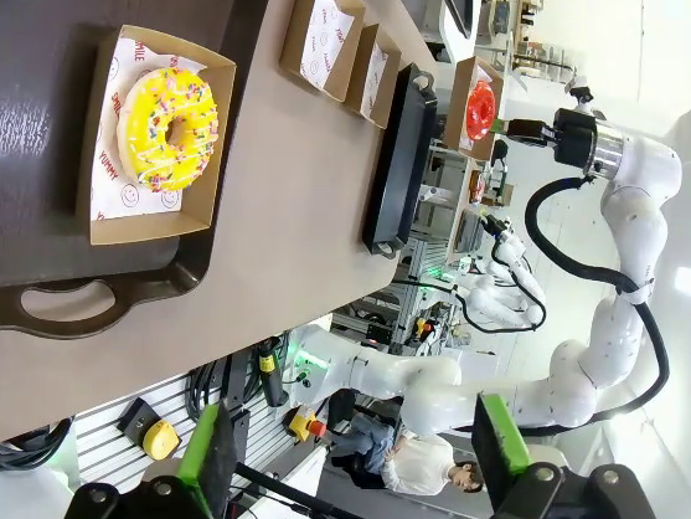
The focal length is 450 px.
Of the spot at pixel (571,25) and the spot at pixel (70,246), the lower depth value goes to the spot at pixel (70,246).
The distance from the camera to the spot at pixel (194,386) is 0.705 m.
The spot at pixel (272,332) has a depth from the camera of 0.613 m.
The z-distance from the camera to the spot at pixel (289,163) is 0.544 m.
